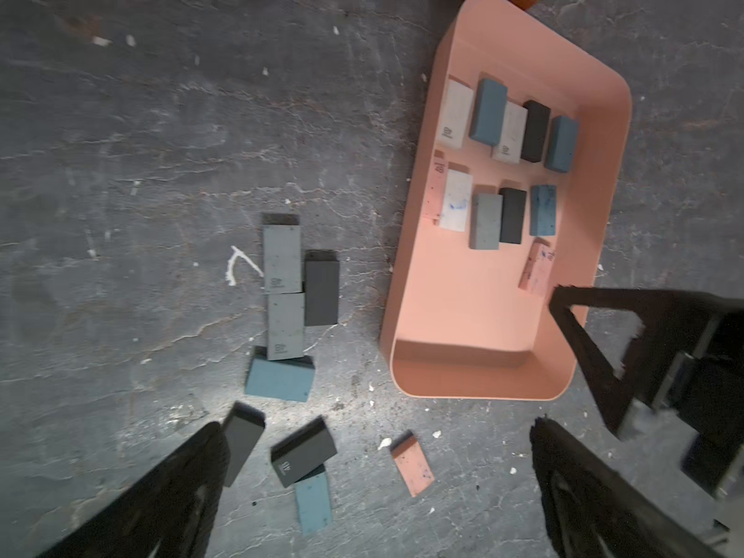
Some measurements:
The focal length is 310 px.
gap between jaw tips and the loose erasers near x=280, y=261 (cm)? 14.5 cm.
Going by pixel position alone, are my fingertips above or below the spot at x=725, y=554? Above.
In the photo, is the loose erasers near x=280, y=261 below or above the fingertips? Above.
